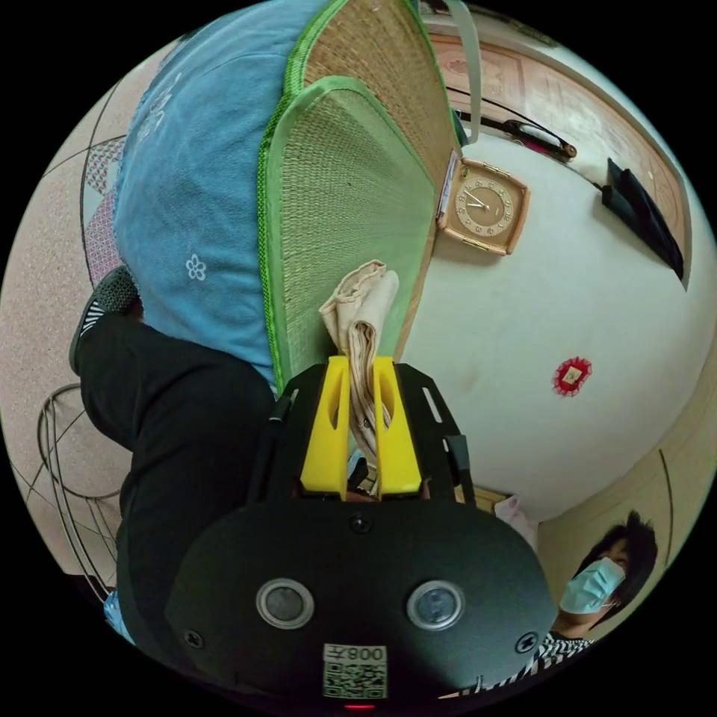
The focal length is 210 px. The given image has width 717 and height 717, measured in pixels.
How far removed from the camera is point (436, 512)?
1.91 inches

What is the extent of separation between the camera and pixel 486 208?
0.803m

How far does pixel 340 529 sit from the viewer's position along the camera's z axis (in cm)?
4.6
